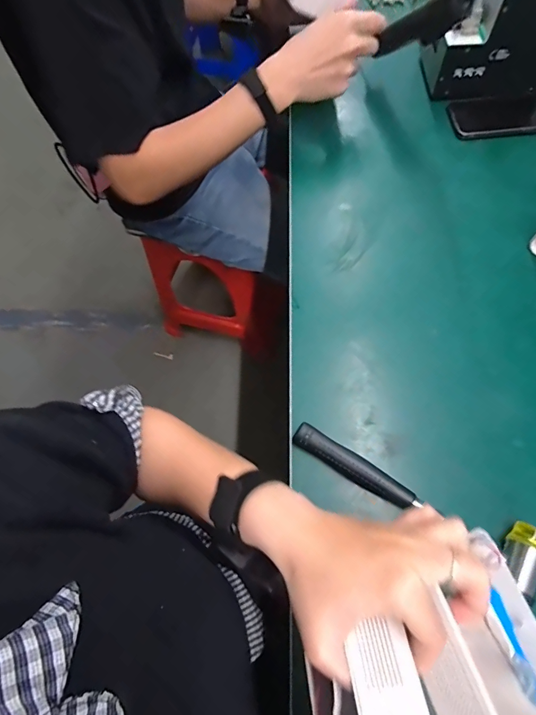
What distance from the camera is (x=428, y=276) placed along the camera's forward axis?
68.7 cm

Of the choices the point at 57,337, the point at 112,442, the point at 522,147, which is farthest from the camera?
the point at 57,337

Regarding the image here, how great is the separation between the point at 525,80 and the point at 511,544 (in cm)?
68.2

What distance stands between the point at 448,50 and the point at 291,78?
0.837ft

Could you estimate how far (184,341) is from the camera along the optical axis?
1.272 metres

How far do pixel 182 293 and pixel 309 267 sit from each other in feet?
2.591

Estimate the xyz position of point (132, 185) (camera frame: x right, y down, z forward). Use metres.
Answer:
(-0.193, -0.245, 0.561)

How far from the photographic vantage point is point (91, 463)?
0.786ft

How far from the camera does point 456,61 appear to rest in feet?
1.874

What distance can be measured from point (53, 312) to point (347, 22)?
1.230 m

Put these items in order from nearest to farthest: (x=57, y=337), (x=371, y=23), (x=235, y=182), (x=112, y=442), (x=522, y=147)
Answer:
(x=112, y=442), (x=371, y=23), (x=522, y=147), (x=235, y=182), (x=57, y=337)

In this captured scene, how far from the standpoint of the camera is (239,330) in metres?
1.130

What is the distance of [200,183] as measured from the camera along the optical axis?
76.6 centimetres

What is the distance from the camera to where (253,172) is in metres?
0.794

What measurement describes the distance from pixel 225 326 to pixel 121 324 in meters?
0.431

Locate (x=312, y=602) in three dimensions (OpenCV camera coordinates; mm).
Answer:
(27, 149, 228)

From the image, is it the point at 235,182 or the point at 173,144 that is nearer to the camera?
the point at 173,144

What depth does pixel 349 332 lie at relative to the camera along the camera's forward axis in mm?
766

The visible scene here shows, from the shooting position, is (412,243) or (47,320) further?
(47,320)

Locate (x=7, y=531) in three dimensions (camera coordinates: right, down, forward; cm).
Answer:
(-10.9, 7.3, 16.5)

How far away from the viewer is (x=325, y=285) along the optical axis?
75.8 centimetres

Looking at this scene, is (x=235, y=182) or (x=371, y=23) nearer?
(x=371, y=23)

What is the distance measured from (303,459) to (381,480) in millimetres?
84
